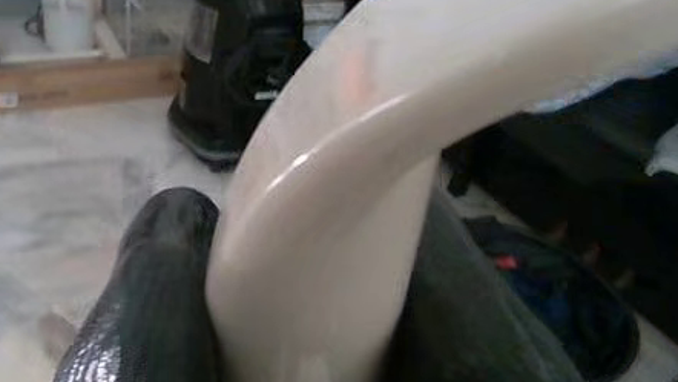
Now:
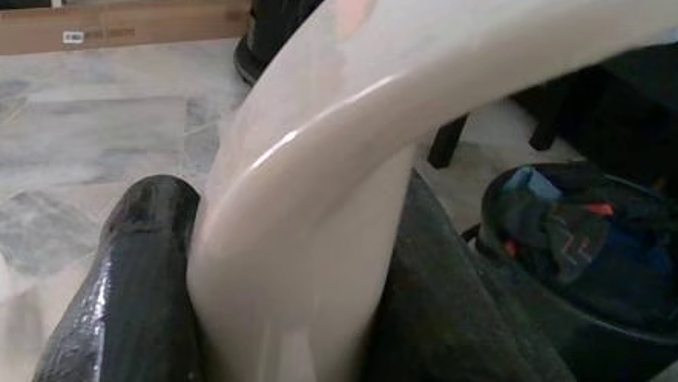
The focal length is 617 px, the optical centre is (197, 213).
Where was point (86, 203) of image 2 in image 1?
[24, 271]
